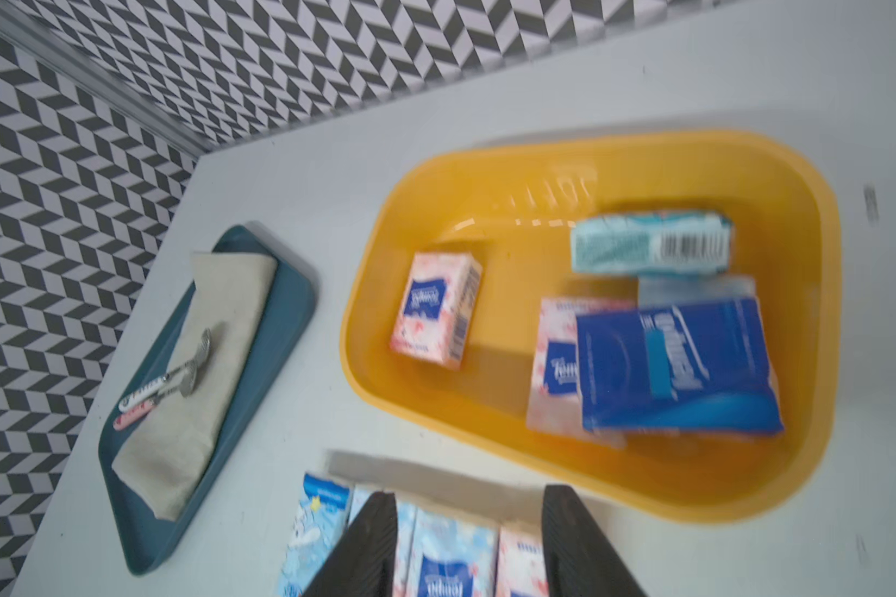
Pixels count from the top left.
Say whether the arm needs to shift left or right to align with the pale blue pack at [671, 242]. right
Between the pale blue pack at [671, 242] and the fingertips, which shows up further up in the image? the pale blue pack at [671, 242]
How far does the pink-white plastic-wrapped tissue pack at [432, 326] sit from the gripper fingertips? 15.1 centimetres
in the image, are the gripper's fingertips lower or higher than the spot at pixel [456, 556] higher
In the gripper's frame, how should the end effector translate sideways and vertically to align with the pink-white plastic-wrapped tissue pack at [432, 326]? left: 0.8 centimetres / down: 4.2 centimetres
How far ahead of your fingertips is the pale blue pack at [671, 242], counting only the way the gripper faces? 10.7 centimetres
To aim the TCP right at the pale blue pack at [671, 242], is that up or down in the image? up
